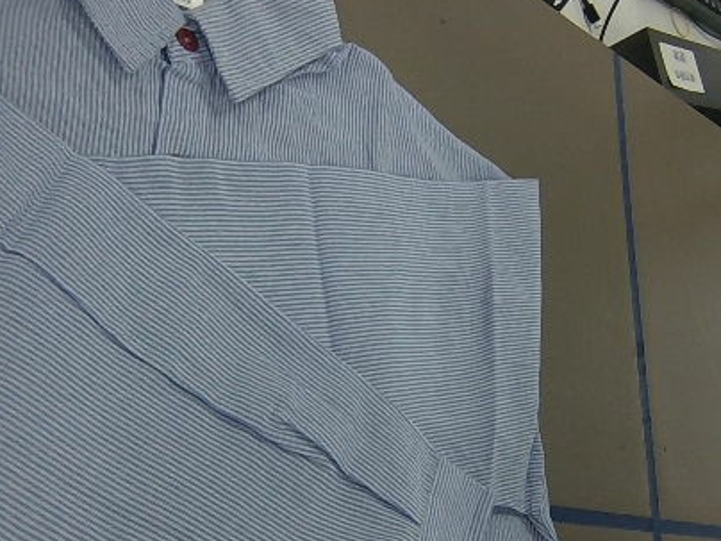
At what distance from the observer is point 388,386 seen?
44.7 cm

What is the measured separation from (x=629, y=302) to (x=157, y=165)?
0.404 meters

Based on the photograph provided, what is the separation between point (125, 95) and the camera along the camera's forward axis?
0.392 metres

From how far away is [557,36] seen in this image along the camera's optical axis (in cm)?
68.6

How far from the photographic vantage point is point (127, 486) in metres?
0.334

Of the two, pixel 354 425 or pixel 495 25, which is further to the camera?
pixel 495 25

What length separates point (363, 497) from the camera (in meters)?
0.414

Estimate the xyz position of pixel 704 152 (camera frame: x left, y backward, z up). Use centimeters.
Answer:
(-33.3, -81.8, 11.4)

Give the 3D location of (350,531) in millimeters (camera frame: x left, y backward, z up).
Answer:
(5, -402, -129)

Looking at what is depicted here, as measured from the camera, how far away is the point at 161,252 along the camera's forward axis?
37.9 centimetres

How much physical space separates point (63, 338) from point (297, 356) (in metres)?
0.119

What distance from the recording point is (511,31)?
64.1 cm

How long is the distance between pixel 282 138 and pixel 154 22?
0.286 ft

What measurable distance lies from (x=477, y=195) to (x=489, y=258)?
45 mm

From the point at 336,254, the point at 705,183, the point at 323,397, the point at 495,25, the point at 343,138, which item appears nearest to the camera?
the point at 323,397

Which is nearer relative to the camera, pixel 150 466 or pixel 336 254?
pixel 150 466

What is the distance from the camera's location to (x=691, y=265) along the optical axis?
73.6 centimetres

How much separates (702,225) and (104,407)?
611mm

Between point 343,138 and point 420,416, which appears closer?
point 420,416

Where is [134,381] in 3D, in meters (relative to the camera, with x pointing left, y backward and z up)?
(0.097, -0.354, -0.048)

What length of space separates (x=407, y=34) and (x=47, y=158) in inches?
10.90

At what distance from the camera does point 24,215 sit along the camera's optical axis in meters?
0.344

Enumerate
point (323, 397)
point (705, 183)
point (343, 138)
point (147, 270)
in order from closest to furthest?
point (147, 270) → point (323, 397) → point (343, 138) → point (705, 183)
